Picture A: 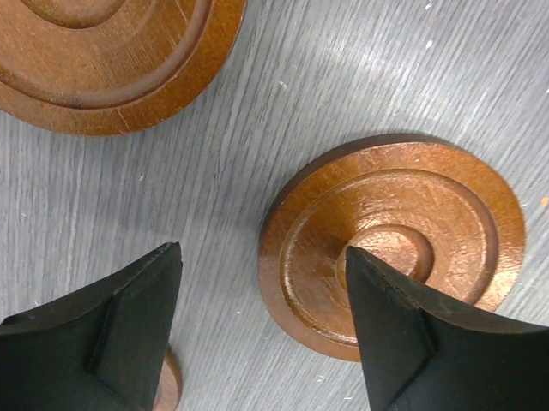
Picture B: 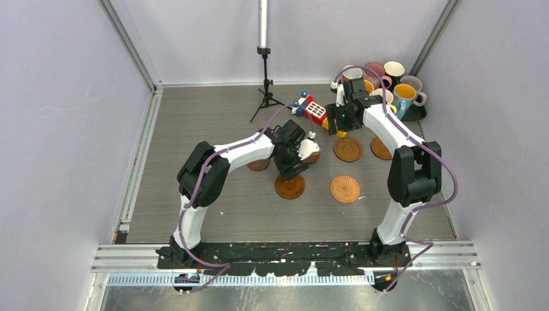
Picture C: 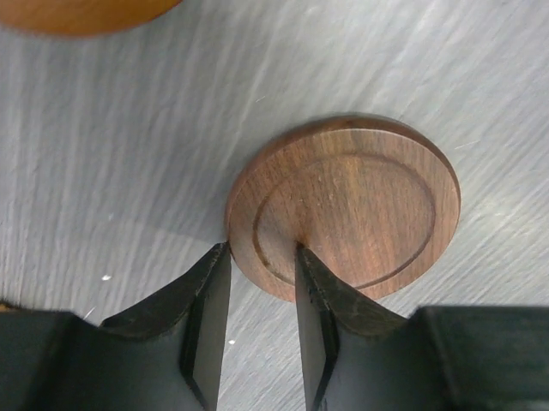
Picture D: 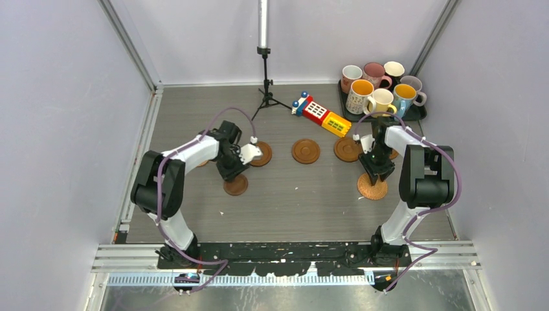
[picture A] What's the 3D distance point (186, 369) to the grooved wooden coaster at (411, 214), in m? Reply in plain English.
The grooved wooden coaster at (411, 214) lies at a distance from point (186, 369) of about 0.138 metres.
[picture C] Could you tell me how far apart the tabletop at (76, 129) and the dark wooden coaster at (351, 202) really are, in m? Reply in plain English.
The estimated distance from the dark wooden coaster at (351, 202) to the tabletop at (76, 129) is 0.098 metres.
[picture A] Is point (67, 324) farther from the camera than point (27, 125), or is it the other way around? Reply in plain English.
Between point (27, 125) and point (67, 324), the one that lies farther from the camera is point (27, 125).
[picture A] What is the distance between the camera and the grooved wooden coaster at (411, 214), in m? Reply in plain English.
Judging by eye, the grooved wooden coaster at (411, 214) is 0.146 metres from the camera.
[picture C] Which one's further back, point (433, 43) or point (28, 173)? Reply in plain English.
Seen from the camera, of point (433, 43) and point (28, 173) the further one is point (28, 173).
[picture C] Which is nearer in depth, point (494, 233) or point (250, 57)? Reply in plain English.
Between point (494, 233) and point (250, 57), the lens is nearest to point (250, 57).
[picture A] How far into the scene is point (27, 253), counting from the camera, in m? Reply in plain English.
Measured from the camera, point (27, 253) is 0.160 metres away.
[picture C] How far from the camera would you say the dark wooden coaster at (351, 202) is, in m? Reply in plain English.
The distance between the lens and the dark wooden coaster at (351, 202) is 0.137 metres.
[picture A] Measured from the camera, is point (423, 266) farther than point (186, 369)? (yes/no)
no
